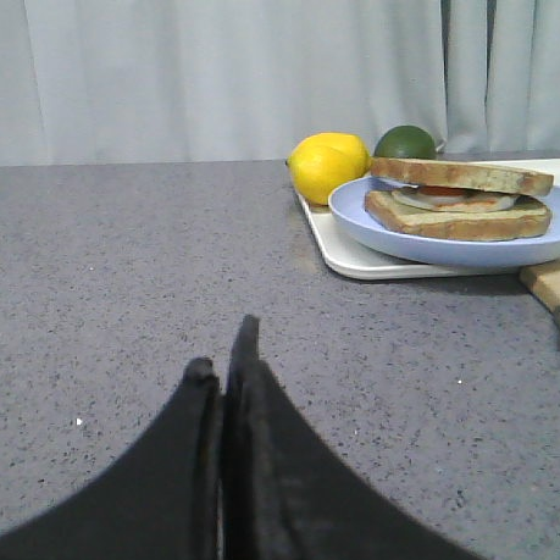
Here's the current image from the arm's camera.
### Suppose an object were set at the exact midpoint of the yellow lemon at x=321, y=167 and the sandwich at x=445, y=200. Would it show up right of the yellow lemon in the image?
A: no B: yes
B

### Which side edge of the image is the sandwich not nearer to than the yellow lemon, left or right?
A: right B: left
B

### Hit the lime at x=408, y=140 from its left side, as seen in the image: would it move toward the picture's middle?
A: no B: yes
A

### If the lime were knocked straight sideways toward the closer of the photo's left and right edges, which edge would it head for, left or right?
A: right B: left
A

